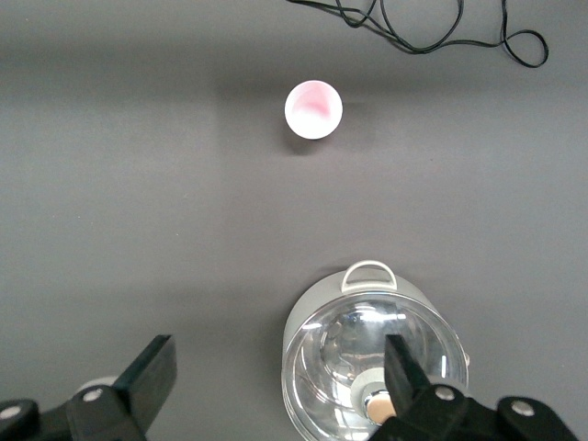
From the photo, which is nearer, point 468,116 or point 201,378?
point 468,116

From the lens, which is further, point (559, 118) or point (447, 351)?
point (559, 118)

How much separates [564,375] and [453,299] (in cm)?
23.0

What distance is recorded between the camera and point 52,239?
582mm

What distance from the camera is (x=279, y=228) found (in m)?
0.575

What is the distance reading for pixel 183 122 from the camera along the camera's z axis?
56.2 centimetres

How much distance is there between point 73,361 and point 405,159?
2.132 ft

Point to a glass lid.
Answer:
(372, 363)

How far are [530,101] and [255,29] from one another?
0.444 metres

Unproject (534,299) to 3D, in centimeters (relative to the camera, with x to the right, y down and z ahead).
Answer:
(39.0, 12.8, 57.9)

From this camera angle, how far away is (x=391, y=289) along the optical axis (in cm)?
45.6

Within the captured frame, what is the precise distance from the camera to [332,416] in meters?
0.492

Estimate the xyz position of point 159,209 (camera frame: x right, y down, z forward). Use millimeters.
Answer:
(-223, -21, 575)

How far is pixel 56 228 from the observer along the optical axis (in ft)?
1.905

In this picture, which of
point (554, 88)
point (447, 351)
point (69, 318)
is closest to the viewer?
point (447, 351)

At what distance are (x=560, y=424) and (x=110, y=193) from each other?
61.6 centimetres

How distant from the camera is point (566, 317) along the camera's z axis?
1.904 ft

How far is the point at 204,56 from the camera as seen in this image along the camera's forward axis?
55.3cm
